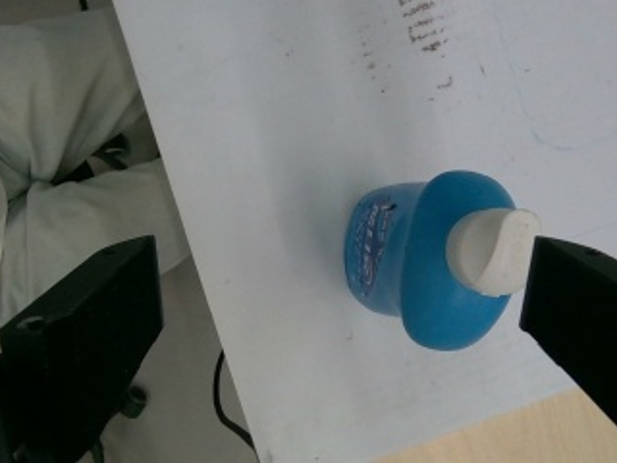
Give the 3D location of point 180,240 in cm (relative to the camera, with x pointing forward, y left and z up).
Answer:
(46.3, 14.2, -1.0)

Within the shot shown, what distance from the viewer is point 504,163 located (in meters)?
0.355

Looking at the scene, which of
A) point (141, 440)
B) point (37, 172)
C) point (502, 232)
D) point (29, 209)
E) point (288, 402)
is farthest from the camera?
point (141, 440)

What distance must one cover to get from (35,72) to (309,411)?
1.440 feet

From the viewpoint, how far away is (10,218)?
0.425 meters

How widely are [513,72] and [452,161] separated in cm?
9.4

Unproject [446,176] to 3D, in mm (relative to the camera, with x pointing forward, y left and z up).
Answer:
(188, -61, 25)

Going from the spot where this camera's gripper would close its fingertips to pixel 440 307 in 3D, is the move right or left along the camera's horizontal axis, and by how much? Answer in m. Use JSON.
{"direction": "right", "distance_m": 0.049}

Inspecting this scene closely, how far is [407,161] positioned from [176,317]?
804 mm

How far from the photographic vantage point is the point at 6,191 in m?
0.444

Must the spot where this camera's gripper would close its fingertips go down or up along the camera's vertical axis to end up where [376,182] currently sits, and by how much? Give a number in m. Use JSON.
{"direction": "up", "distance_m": 0.047}

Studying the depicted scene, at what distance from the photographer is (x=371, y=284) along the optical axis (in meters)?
0.259

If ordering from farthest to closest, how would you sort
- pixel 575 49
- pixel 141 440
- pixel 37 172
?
pixel 141 440 → pixel 37 172 → pixel 575 49

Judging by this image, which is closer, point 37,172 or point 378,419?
point 378,419

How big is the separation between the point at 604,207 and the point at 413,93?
193 millimetres

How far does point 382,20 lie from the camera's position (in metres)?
0.345

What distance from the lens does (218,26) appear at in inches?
13.13

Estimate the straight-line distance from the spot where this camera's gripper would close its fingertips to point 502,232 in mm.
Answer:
70

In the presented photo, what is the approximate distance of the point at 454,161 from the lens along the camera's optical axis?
1.152ft

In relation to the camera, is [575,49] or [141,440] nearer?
[575,49]

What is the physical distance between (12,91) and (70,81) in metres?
0.056

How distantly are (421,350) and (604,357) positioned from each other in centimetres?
28.3

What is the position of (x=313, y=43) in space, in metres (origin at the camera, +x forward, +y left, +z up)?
(0.340, -0.004, 0.153)

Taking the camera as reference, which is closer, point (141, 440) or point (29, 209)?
point (29, 209)

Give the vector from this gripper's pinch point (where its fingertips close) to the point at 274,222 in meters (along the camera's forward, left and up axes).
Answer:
(0.226, 0.034, 0.013)

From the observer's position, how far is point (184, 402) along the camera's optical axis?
3.286ft

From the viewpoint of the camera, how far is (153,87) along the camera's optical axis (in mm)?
330
